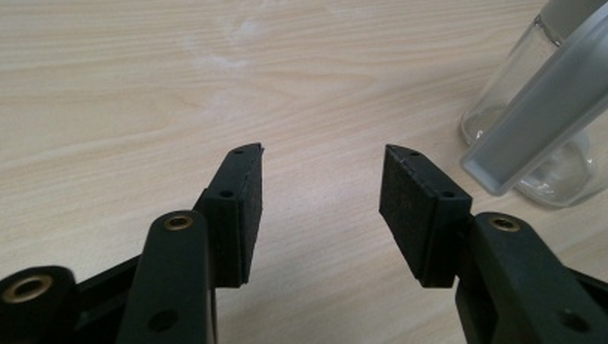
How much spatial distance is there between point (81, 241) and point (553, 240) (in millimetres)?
205

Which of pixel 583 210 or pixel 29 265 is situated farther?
pixel 583 210

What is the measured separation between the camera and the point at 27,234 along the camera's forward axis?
121 millimetres

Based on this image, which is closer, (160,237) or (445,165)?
(160,237)

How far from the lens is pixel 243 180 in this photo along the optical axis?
8.6cm

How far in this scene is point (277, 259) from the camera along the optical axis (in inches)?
5.10

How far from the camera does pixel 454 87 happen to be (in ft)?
0.698

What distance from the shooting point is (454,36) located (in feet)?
0.830

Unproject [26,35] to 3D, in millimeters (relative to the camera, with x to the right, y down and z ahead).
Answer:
(-159, -79, 185)

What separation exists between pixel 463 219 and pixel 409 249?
0.058 feet

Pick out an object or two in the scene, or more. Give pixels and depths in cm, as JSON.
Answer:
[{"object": "jug", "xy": [539, 105], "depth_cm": 10.7}]

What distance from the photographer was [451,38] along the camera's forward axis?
0.821ft

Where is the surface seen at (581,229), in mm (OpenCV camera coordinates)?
(137, 29, 160)

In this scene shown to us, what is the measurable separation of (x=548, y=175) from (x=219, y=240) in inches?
7.28

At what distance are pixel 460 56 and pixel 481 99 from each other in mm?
69

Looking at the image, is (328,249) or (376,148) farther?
(376,148)

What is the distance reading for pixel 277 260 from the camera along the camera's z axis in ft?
0.424

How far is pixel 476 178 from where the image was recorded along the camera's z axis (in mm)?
131
